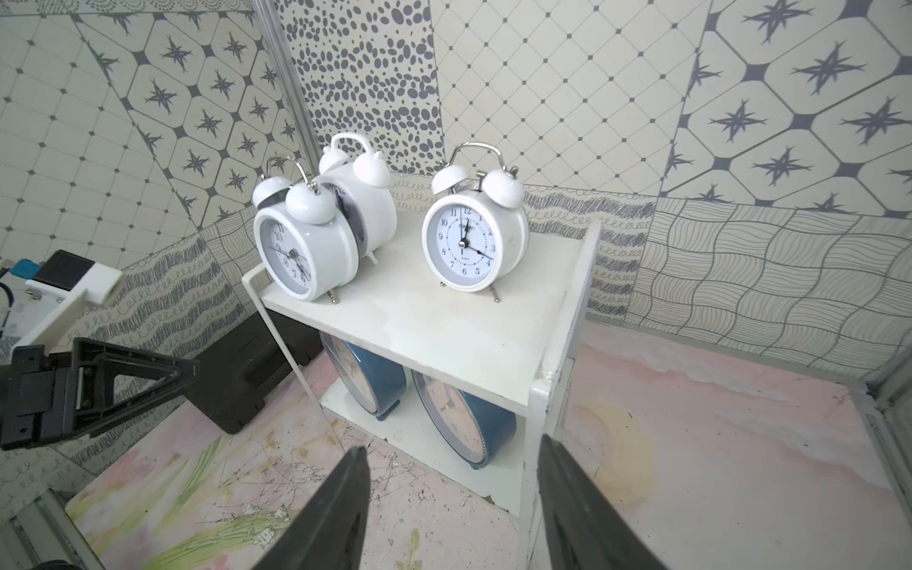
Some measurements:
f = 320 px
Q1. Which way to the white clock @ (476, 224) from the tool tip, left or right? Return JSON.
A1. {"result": "right"}

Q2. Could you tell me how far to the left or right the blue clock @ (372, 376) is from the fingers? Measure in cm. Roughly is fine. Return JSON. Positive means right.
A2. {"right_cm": -8}

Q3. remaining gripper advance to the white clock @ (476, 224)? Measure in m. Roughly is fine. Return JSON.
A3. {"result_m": 0.17}

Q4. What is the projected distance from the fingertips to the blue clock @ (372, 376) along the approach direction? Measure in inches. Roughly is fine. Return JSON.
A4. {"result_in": 7}

